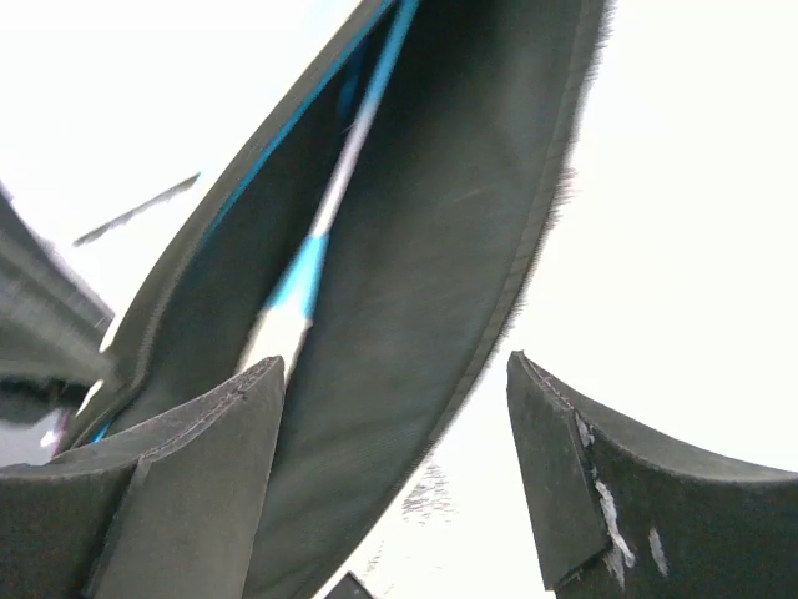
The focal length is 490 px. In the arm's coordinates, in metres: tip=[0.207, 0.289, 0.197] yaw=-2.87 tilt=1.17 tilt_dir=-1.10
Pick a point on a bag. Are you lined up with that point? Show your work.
Bag: at (442, 224)
Where the gripper would land if it went straight down: (519, 402)
Error right in the picture ≈ -0.031 m
Error up in the picture ≈ 0.108 m
Picture right, in the arm's axes = (cos(yaw), sin(yaw)) = (cos(-2.87), sin(-2.87)) = (-0.963, -0.268)
Picture up, in the arm's axes = (-sin(yaw), cos(yaw)) = (0.268, -0.963)
Move = error right * picture right + error up * picture up = -0.031 * (-0.963, -0.268) + 0.108 * (0.268, -0.963) = (0.059, -0.096) m
New position = tip + move = (0.207, 0.289) + (0.059, -0.096) = (0.266, 0.193) m
Distance to move = sqrt(0.059^2 + (-0.096)^2) = 0.113 m
Lined up (within 0.02 m)? 0.113 >= 0.02, so no
